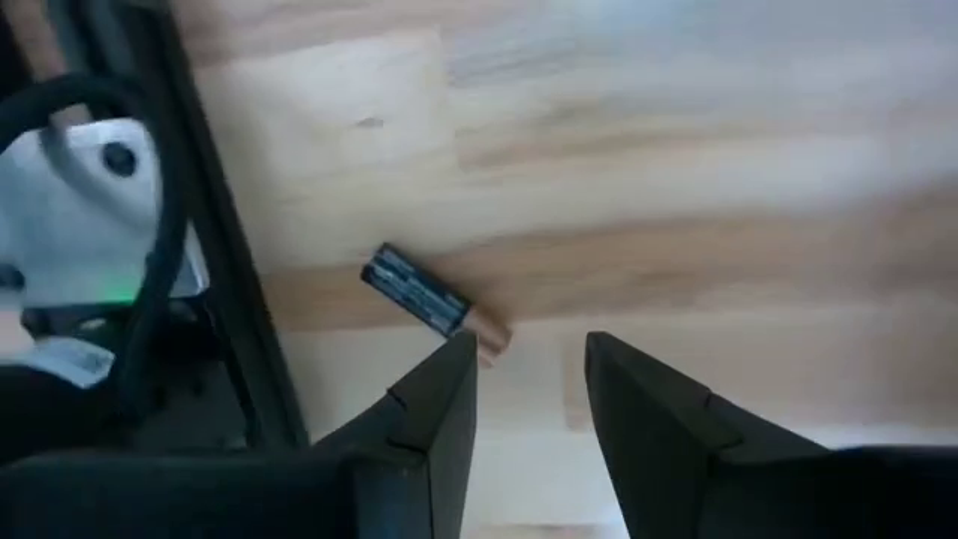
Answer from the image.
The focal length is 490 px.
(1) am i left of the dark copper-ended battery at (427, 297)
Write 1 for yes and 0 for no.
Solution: 0
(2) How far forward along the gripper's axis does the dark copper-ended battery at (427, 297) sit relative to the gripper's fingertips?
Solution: 4.2 cm
